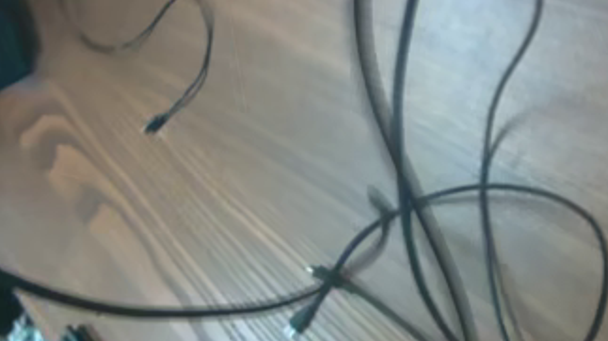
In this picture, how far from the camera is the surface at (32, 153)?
79 centimeters
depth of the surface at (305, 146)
50 centimeters
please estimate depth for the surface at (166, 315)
57 centimeters
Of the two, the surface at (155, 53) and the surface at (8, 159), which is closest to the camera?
The surface at (155, 53)
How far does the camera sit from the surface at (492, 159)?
39 centimeters
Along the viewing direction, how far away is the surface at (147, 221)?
61 centimeters
